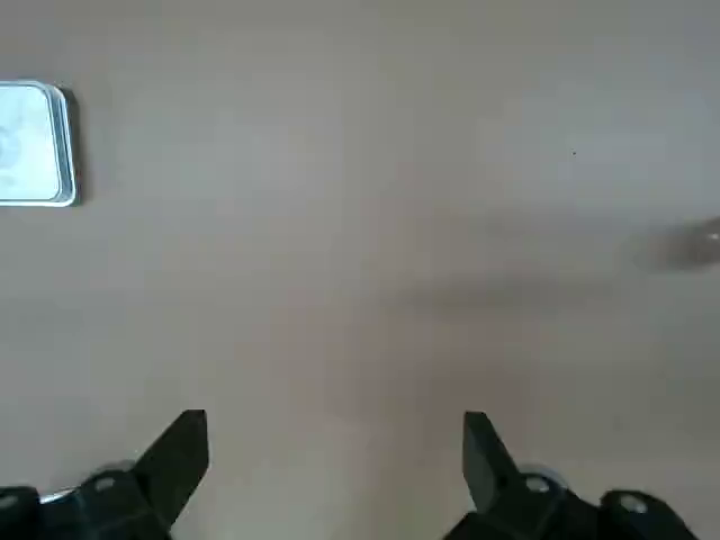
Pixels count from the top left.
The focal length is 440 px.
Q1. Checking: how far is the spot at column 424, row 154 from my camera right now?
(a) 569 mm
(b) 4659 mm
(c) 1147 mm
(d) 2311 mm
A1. a

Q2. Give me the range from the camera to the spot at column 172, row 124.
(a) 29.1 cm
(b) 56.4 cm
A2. b

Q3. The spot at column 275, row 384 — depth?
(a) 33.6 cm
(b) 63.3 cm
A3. b

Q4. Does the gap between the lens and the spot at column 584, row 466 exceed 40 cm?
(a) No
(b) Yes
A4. b

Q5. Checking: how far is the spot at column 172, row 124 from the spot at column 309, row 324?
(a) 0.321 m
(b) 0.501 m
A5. a

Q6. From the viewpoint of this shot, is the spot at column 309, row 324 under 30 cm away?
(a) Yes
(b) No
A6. b

